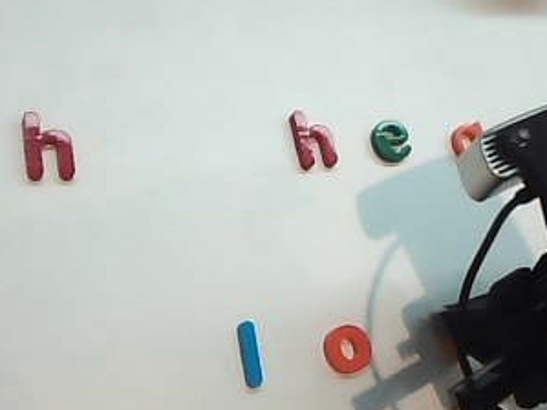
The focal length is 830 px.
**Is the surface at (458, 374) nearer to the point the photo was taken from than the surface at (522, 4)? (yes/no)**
yes

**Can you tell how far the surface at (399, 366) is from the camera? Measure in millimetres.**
421 millimeters

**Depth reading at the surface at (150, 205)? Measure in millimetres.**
409 millimeters

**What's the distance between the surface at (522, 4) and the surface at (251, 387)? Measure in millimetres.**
313 millimeters

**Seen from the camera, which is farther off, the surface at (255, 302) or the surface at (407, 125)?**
the surface at (407, 125)

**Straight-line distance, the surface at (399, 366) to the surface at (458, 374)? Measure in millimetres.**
35 millimeters

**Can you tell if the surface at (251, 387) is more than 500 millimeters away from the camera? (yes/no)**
no

